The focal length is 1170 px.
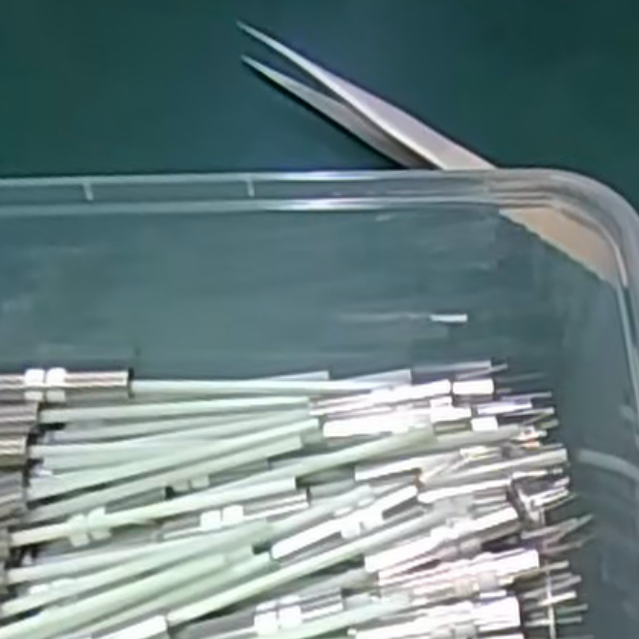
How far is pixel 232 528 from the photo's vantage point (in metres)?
0.220

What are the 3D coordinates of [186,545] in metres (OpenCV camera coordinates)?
(-0.024, 0.041, 0.220)

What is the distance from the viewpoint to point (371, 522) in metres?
0.213

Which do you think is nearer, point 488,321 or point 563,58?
point 488,321

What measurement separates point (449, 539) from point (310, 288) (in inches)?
2.75

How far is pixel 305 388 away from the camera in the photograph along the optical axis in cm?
23.3

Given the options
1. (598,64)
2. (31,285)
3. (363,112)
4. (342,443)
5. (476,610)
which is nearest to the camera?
(476,610)

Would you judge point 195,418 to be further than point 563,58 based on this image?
No

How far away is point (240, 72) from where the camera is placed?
0.328 metres

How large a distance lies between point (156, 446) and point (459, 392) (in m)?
0.060

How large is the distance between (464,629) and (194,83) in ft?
0.622

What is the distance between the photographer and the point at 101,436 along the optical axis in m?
0.235

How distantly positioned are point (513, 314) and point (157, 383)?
73 millimetres

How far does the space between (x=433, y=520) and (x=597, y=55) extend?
17.5 cm

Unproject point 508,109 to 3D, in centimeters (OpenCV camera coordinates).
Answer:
(5.5, -6.1, 33.5)

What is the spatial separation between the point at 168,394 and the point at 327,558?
0.049 m

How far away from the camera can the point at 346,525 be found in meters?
0.213

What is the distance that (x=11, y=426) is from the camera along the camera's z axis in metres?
0.236

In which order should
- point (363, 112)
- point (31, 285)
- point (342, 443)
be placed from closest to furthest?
point (342, 443)
point (31, 285)
point (363, 112)

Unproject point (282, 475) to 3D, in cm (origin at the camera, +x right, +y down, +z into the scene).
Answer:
(-0.7, 2.9, 22.4)

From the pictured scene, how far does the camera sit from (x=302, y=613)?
0.667ft

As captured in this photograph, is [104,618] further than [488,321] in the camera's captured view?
No

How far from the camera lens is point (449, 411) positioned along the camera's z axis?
224 mm
